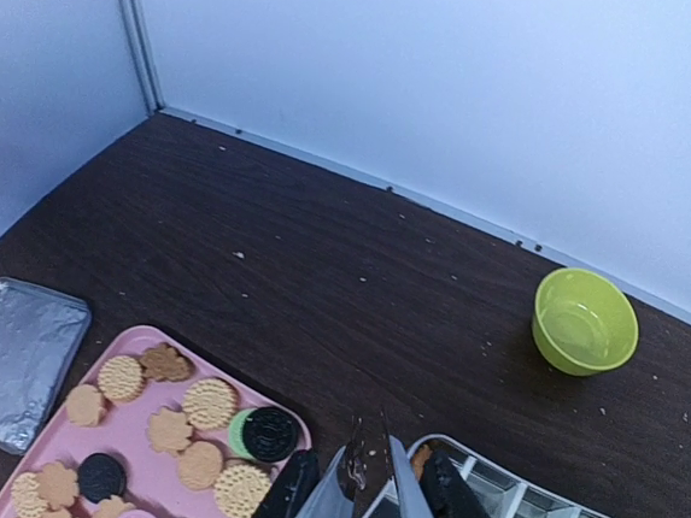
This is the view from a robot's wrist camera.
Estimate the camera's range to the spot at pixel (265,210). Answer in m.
0.489 m
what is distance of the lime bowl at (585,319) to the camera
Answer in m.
0.372 m
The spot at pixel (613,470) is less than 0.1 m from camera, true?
no
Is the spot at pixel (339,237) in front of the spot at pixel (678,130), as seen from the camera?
no
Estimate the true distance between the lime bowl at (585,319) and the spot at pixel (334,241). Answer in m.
0.287 m
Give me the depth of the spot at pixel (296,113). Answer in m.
0.548 m
